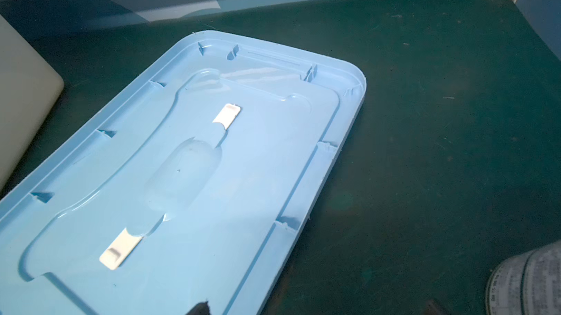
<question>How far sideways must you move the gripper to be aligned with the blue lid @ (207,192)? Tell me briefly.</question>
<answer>Best guess: 8.6 cm to the left.</answer>
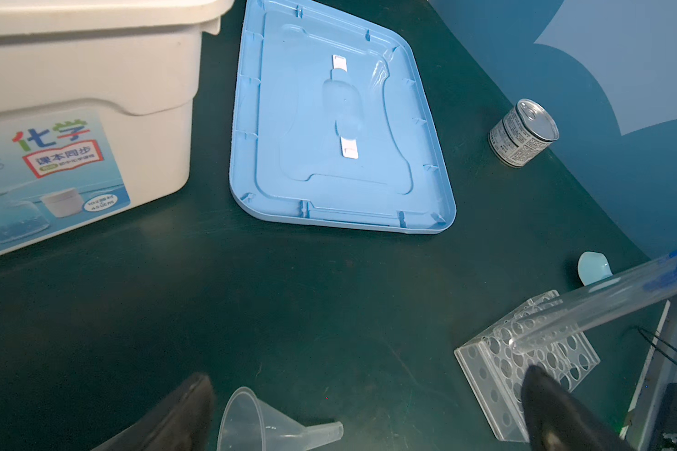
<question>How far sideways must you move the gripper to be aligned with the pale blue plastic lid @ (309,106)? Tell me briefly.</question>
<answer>Best guess: 6.0 cm to the left.</answer>
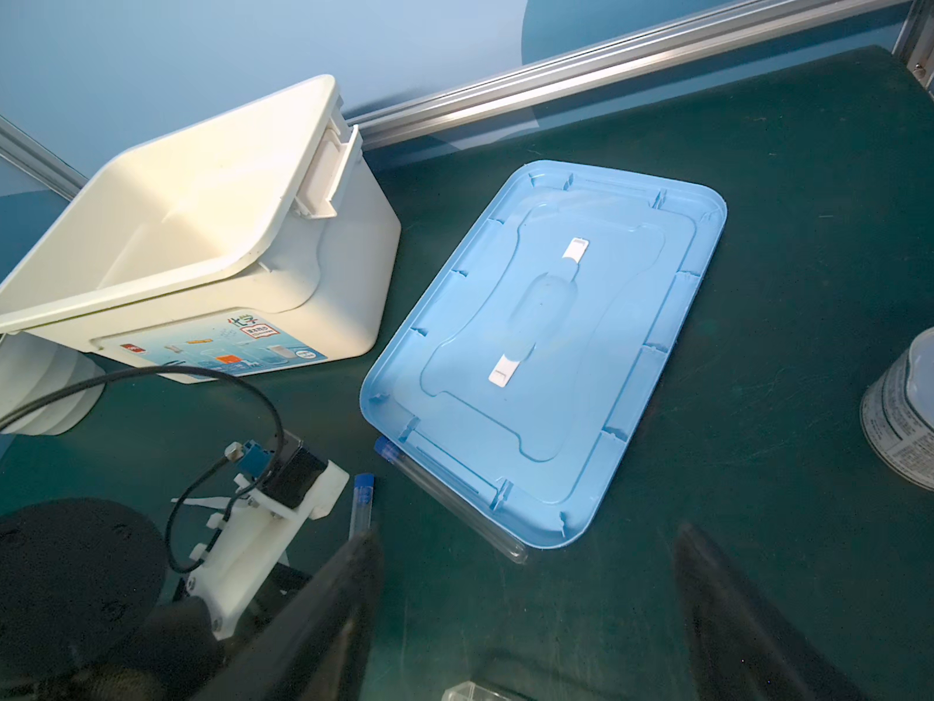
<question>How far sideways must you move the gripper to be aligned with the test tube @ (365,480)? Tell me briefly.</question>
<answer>Best guess: 13.2 cm to the left.</answer>
